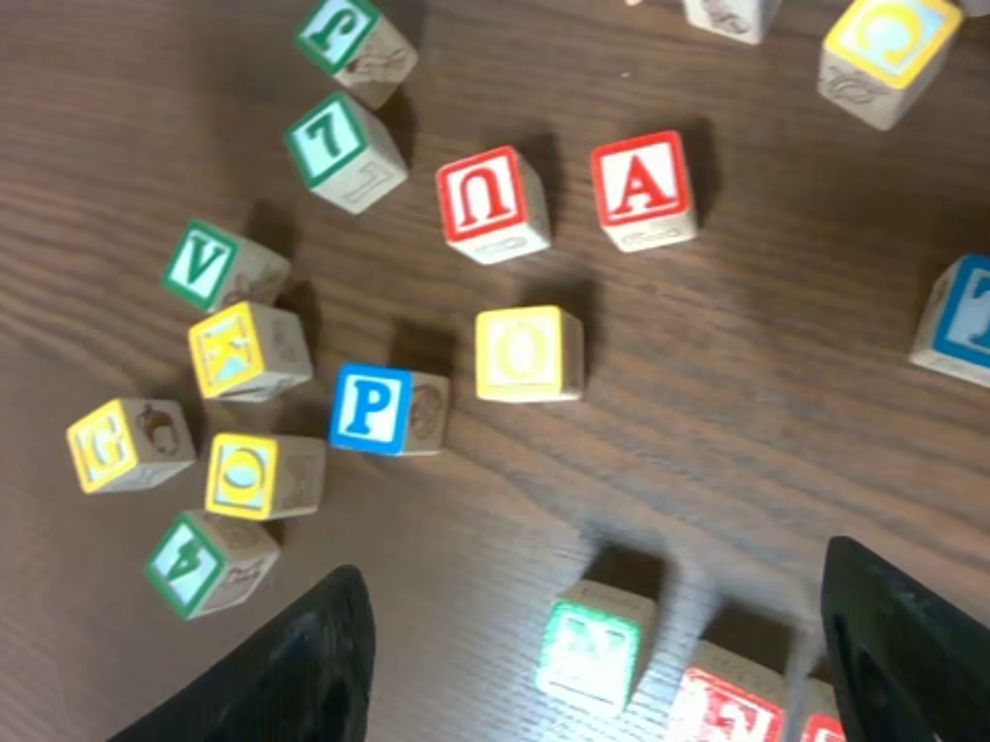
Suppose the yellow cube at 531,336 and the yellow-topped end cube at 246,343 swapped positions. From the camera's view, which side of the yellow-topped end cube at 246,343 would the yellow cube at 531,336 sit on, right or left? left
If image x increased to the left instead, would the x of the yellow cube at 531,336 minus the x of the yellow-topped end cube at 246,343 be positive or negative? negative
